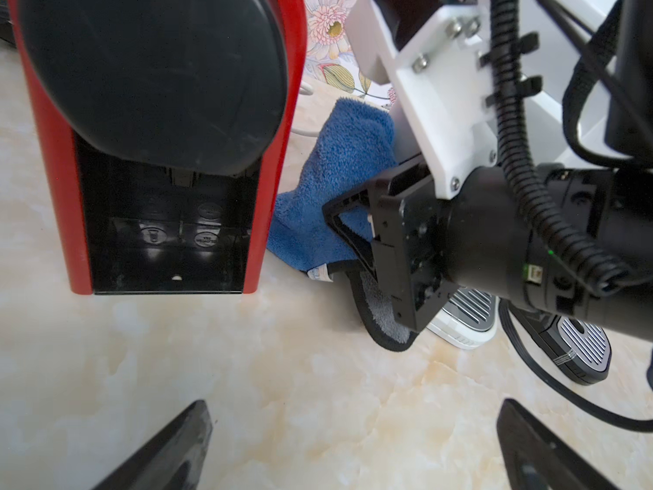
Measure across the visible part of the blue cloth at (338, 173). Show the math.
Real span ≈ 12.2 cm
Edges: (299, 269), (368, 105)
Span in pixels = √((368 − 299)² + (269 − 105)²) = 178 px
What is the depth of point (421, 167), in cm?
14.2
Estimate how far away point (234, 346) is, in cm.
19.8
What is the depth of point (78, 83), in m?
0.073
